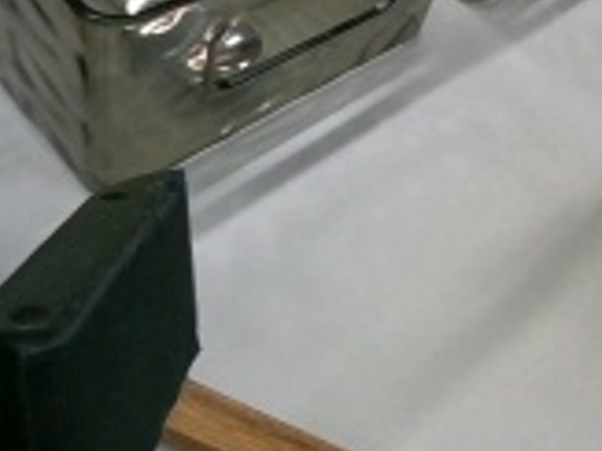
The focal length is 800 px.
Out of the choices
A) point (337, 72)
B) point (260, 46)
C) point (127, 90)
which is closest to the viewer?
point (127, 90)

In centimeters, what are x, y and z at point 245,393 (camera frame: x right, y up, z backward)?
(-1.4, -4.6, -22.8)

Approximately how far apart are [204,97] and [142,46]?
4.0 centimetres

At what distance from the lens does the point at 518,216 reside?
0.28 metres

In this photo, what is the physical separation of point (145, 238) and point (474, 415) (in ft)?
0.56

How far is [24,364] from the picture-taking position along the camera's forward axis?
6.9 centimetres

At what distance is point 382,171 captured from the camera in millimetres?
279

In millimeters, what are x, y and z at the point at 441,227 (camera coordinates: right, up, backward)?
(48, -1, -271)

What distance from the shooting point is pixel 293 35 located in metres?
0.28

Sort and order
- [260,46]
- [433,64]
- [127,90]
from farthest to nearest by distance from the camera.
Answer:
[433,64] → [260,46] → [127,90]

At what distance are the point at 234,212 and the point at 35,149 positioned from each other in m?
0.07

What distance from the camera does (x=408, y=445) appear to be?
8.97 inches

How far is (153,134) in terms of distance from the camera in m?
0.24

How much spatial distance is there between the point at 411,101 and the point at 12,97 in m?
0.14

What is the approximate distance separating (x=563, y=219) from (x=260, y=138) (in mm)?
112

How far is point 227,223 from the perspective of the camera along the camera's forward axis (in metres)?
0.26

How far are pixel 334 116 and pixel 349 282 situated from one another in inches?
2.66

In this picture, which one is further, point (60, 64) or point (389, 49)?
point (389, 49)

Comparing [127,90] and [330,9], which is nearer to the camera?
[127,90]

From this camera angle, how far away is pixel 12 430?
72 mm

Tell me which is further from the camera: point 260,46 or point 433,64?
point 433,64

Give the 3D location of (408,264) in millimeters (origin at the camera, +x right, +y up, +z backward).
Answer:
(35, -12, -260)

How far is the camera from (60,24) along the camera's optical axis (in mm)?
205
